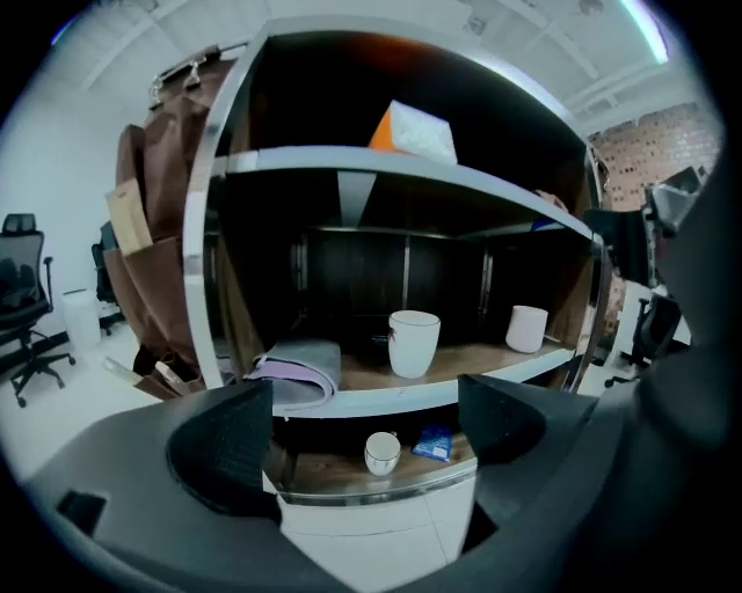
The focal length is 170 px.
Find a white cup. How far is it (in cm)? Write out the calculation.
Position in the image: (414, 342)
Opposite edges: (387, 341), (435, 344)
Size in the image = sqrt((435 - 387)**2 + (344 - 341)**2) = 48 px
Actual size ~ 7.3 cm
Depth = focal length * actual size / size in the image = 170 * 7.3 / 48 = 25.9 cm
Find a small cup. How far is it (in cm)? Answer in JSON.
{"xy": [382, 453], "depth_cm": 28.4}
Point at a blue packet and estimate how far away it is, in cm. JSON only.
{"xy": [434, 440], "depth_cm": 37.6}
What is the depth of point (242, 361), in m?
0.229
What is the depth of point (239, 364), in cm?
21.9
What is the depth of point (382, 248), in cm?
58.8
